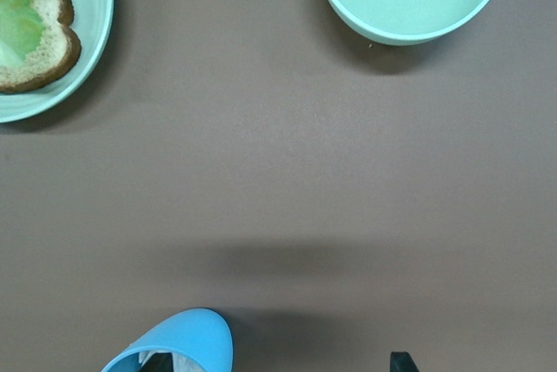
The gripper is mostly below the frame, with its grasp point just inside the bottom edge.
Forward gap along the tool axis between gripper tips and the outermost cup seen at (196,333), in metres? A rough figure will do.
0.09 metres

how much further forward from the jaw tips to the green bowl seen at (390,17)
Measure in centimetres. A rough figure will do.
14 centimetres

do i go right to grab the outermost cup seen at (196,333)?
no

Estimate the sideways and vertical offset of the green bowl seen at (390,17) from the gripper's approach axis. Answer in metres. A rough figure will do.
right by 0.08 metres; up by 0.21 metres

